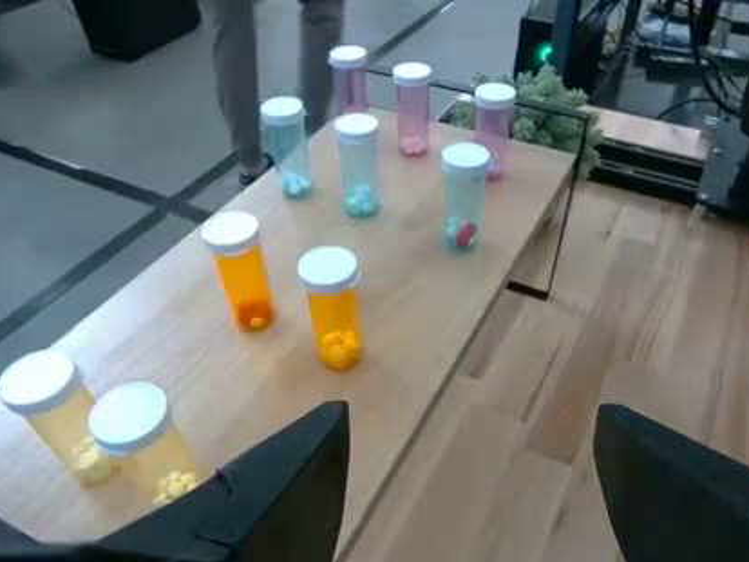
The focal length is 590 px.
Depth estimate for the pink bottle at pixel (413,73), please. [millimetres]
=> 404 millimetres
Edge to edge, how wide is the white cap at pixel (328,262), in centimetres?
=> 2.7 centimetres
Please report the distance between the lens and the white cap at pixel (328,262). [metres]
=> 0.262 metres
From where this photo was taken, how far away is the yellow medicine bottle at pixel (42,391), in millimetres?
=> 211 millimetres
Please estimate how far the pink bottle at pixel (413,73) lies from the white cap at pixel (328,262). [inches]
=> 8.2 inches
